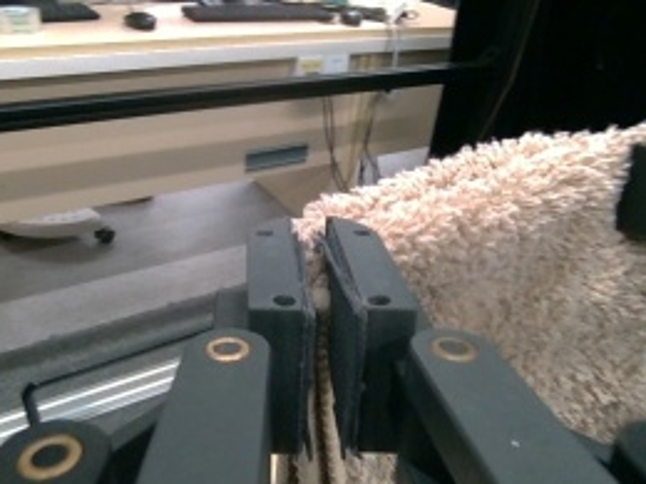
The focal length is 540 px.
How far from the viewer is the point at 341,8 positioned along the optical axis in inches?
66.39

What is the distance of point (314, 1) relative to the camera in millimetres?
1752

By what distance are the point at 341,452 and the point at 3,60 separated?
120.8cm

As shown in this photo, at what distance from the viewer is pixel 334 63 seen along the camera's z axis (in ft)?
4.944

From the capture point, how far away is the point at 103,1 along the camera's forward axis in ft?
4.824

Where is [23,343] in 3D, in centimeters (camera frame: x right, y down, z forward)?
(-78.9, 27.1, 133.0)

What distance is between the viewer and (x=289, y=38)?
141.0 cm

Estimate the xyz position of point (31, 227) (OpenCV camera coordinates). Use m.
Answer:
(-0.928, -0.047, 1.605)

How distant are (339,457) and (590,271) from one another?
3.48 inches

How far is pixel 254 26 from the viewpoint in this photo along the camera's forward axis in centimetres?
145.6

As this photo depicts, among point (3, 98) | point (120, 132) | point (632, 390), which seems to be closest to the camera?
point (632, 390)

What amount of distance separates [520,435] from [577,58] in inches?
62.98

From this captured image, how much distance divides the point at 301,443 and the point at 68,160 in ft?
4.367

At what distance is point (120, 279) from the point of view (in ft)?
5.287

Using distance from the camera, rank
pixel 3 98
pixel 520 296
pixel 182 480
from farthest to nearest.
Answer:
pixel 3 98
pixel 520 296
pixel 182 480

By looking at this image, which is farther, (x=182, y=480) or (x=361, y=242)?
(x=361, y=242)

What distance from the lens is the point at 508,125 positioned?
4.935 ft

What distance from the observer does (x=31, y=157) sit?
118.7cm

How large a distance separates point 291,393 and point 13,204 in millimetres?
1359

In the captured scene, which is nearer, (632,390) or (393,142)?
(632,390)

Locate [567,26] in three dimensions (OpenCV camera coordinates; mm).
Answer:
(598, -535, 1403)

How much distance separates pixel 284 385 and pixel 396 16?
5.659 ft
